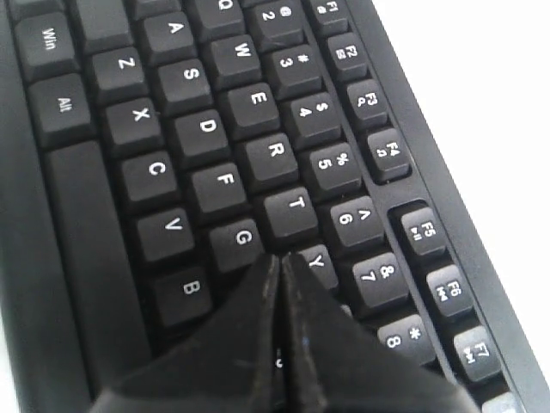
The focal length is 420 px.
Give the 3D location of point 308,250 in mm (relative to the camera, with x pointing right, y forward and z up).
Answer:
(10, 126, -18)

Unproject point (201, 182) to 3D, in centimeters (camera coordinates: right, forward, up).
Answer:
(-2.3, 13.1, 0.2)

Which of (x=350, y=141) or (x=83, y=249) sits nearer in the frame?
(x=83, y=249)

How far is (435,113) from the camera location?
174 millimetres

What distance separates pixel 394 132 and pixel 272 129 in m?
0.041

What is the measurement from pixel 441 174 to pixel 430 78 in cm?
5.4

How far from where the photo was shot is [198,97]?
0.139 m

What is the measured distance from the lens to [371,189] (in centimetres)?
13.9

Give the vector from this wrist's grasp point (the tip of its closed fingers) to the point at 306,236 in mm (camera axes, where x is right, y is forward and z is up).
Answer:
(8, 12, 19)

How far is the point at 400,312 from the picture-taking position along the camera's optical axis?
0.420 ft

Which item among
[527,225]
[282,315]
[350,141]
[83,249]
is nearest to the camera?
[282,315]

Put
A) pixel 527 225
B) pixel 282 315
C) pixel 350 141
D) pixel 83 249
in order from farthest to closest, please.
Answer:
pixel 527 225, pixel 350 141, pixel 83 249, pixel 282 315

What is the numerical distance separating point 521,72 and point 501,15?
0.029 meters

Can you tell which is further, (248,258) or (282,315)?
(248,258)

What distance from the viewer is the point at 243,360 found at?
6.3 centimetres

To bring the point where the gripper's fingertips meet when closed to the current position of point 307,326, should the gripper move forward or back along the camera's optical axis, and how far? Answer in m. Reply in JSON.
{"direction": "back", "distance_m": 0.043}

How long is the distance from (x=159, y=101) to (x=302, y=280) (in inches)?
3.07

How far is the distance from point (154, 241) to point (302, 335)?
66mm

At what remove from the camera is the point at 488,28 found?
0.189m

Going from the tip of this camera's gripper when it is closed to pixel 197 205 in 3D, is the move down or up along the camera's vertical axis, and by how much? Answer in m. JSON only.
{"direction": "up", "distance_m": 0.029}

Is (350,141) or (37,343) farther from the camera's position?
(350,141)

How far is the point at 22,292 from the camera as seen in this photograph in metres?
0.122

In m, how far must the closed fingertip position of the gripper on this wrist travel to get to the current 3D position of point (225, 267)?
0.020

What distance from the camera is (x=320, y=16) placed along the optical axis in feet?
0.498

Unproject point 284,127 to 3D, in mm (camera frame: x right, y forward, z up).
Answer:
(3, 142, 21)

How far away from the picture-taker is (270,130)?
141mm

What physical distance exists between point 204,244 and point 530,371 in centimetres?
10.5
